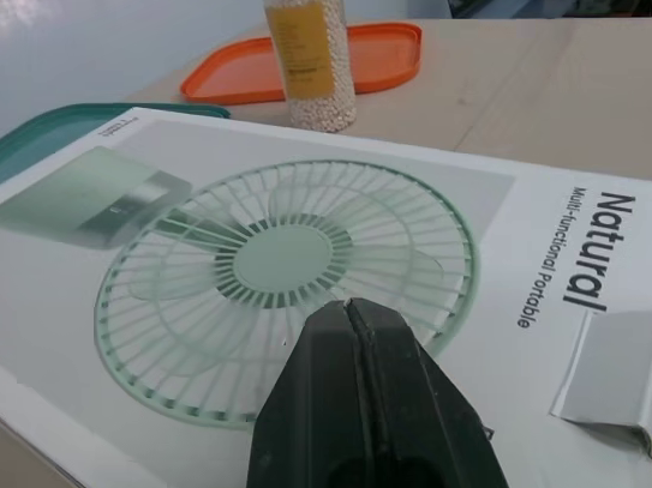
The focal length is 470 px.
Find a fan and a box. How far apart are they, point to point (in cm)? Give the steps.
Fan: pixel (208, 299), depth ≈ 13.3 cm
Box: pixel (133, 284), depth ≈ 14.2 cm
Gap across the image ≈ 2.5 cm
Depth gap = 14.2 − 13.3 = 0.9 cm
Total distance = √(gap across the image² + depth gap²) = √(2.5² + 0.9²) = 2.7 cm
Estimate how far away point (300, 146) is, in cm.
18.0
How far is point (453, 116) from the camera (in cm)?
34.3
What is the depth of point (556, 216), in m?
0.133
